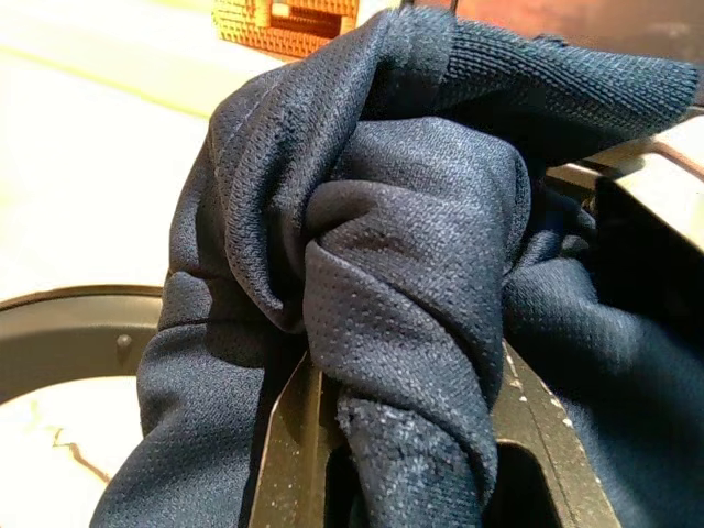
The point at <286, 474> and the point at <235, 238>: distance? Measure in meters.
0.045m
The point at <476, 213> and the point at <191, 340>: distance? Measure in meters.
0.071m
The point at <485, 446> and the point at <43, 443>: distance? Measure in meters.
0.341m
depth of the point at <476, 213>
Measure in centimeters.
7.6cm
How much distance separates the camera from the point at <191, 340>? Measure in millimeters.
103mm
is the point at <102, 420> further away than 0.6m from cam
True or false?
False
